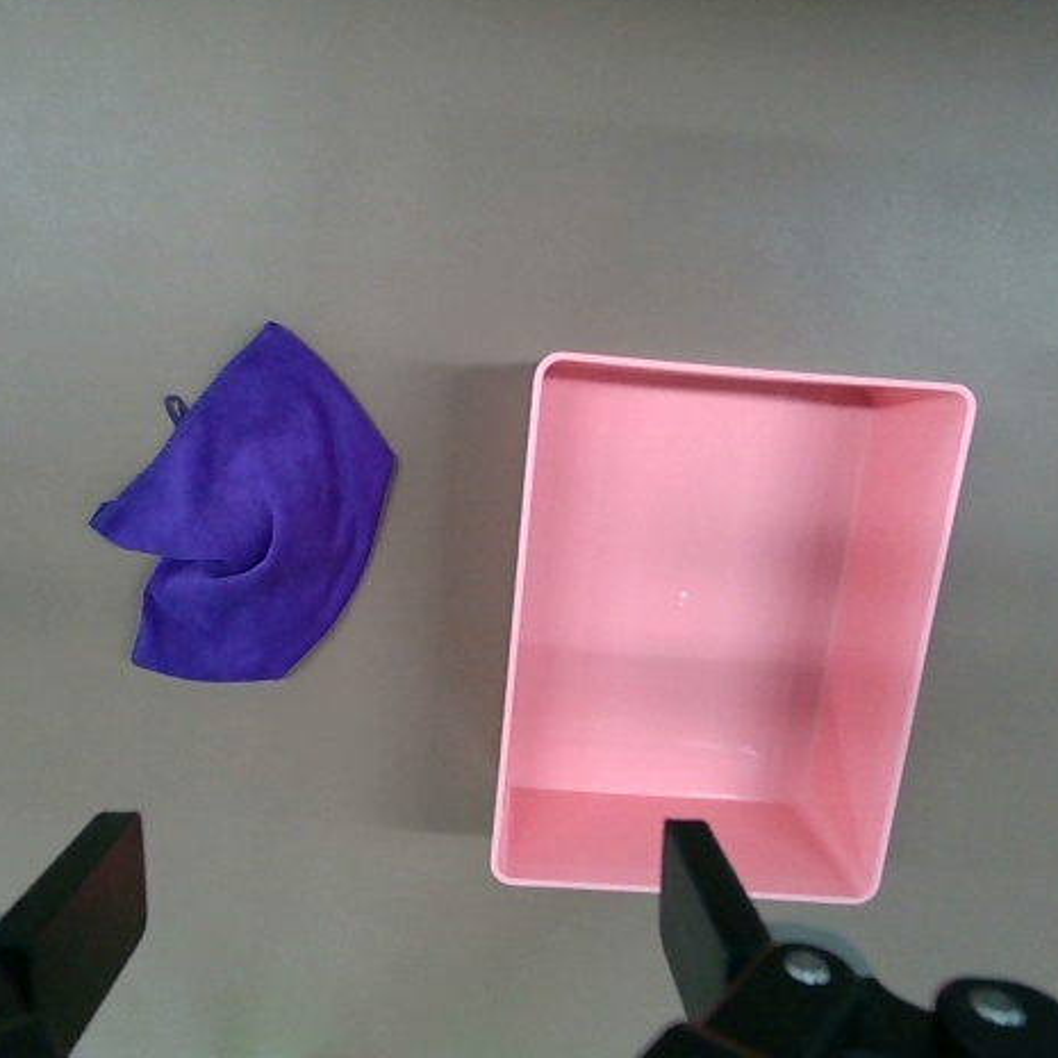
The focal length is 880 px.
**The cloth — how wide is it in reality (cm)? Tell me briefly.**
The real width of the cloth is roughly 15.7 cm.

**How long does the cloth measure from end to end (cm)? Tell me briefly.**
A ruler laid along the cloth would read about 23.8 cm.

